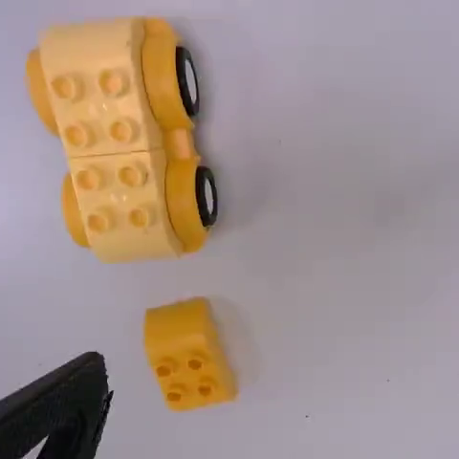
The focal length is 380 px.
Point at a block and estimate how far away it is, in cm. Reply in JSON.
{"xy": [185, 358], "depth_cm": 18.2}
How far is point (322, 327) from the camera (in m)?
0.204
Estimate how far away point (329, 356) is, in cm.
21.0
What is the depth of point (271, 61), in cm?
16.3
